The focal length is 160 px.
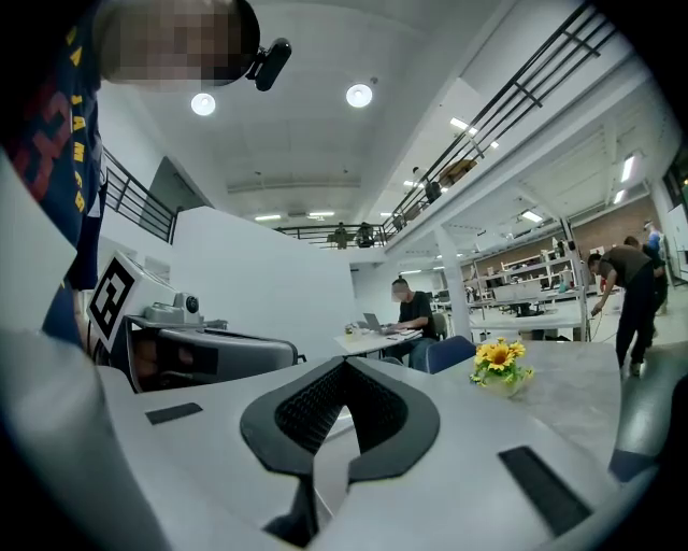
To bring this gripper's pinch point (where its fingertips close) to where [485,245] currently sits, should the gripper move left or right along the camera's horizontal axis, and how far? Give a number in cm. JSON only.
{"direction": "right", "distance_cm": 228.5}

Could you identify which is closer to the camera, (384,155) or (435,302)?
(384,155)

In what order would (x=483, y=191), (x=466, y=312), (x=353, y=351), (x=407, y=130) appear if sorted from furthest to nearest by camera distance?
(x=407, y=130), (x=466, y=312), (x=483, y=191), (x=353, y=351)

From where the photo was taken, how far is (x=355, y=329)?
5.211ft

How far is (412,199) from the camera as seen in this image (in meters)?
4.033

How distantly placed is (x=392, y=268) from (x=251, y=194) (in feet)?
20.378

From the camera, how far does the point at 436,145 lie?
3548 mm

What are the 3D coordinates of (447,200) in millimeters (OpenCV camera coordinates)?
(1940, -1414, 2602)

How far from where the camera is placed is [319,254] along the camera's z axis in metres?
3.285

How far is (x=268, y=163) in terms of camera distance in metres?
4.513

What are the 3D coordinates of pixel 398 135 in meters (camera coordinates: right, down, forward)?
(1.449, -3.810, 3.465)

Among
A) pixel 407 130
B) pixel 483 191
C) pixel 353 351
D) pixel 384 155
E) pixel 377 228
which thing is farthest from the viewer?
pixel 377 228

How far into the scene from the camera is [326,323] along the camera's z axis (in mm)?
2995

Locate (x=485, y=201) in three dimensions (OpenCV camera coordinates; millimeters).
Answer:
(2390, -1257, 2104)

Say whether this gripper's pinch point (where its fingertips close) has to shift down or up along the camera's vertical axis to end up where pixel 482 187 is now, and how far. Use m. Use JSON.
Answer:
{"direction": "up", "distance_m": 1.454}

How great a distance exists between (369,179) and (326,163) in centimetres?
166.2

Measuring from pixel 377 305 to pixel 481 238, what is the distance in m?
3.571

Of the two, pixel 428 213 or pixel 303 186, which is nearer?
pixel 428 213

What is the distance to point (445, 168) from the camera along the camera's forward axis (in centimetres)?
279.7

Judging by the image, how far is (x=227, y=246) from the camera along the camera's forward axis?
8.267 feet

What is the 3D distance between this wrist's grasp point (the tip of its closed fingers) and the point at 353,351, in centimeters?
127.4

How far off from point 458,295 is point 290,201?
678.9 cm

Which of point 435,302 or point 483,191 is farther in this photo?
point 435,302

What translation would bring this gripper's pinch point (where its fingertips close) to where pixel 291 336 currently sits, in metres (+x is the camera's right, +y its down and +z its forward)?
(-0.917, 1.006, 2.558)

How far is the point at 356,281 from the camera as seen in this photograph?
5161 millimetres

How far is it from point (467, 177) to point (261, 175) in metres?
6.066

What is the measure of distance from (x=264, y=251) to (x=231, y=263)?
629mm
